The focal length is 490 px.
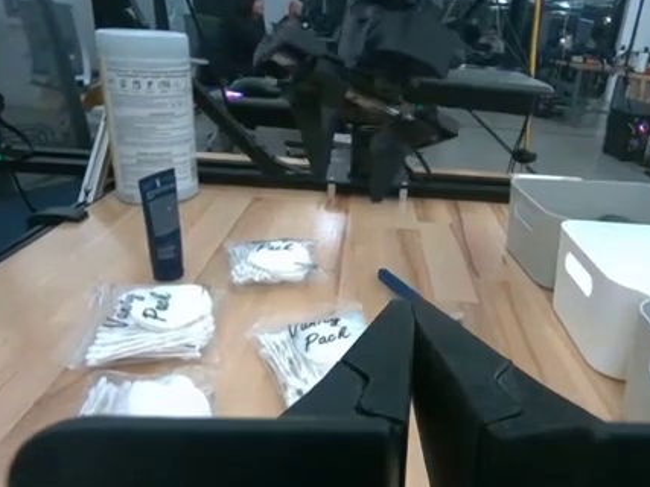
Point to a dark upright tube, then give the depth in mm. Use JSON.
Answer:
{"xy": [162, 224], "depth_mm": 458}

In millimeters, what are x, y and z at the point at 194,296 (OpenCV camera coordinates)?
(-103, 42, 405)

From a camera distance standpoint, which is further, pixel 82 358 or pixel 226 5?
pixel 226 5

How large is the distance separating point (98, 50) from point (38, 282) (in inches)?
11.69

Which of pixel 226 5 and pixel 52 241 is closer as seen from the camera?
pixel 52 241

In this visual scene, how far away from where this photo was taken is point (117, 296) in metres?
0.404

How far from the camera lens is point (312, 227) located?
0.613m

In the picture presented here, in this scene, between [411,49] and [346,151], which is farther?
[346,151]

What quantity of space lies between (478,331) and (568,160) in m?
4.516

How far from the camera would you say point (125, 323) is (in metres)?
0.373

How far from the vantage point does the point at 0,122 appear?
2.555 ft

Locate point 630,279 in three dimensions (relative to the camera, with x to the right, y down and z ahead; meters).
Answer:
(0.265, 0.031, 0.402)

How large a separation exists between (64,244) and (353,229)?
31.9 centimetres

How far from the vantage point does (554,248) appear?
457mm

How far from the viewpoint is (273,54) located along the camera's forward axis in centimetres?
35.7

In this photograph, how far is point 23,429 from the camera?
0.306 m

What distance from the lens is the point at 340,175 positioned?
29.14 inches

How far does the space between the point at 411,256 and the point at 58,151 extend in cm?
58.2
